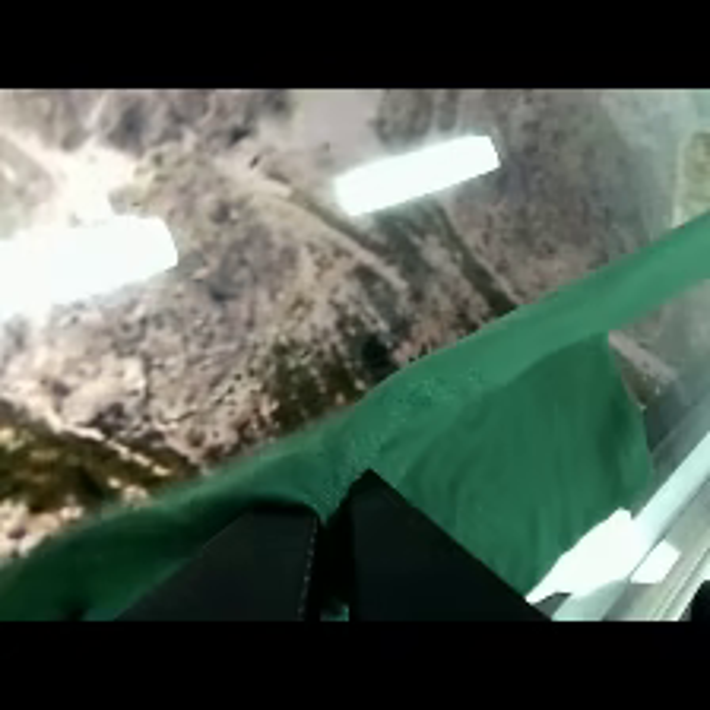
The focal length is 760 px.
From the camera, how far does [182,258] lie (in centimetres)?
45.6

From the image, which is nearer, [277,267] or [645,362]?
[277,267]

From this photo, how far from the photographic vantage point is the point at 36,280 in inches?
15.65

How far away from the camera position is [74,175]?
41.9cm

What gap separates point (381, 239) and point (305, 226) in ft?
0.243

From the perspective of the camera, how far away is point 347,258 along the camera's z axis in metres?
0.550

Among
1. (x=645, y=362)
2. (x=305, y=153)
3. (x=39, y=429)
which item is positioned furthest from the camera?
(x=645, y=362)

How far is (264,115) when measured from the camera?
1.690 ft

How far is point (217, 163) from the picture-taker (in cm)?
48.3

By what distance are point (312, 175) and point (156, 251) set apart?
144 millimetres

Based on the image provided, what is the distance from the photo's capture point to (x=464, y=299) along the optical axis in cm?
62.8

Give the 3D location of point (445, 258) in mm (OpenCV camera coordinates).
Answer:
(93, -89, 621)

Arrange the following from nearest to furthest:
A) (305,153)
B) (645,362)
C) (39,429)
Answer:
(39,429) < (305,153) < (645,362)

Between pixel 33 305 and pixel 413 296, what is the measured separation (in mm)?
293

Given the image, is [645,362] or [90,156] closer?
[90,156]

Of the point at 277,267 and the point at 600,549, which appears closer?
the point at 277,267

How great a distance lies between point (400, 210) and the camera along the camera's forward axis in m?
0.594

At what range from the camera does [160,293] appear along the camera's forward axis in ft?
1.454

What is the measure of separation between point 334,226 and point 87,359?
0.700 ft

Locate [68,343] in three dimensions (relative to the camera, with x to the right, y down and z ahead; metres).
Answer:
(-0.139, -0.012, 0.404)

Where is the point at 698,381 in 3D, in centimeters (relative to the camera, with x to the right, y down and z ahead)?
(43.9, 1.7, 90.7)

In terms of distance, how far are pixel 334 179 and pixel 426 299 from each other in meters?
0.120

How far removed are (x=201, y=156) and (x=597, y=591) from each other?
50.8 centimetres
